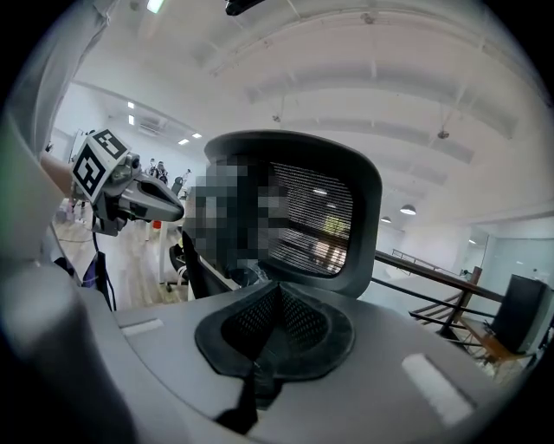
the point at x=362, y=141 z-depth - 294.2 cm
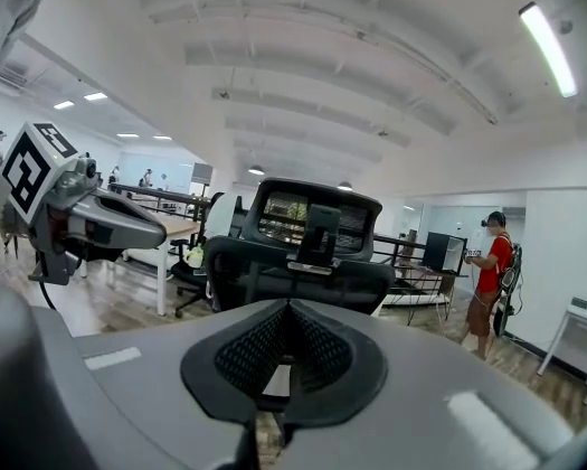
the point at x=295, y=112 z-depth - 358.5 cm
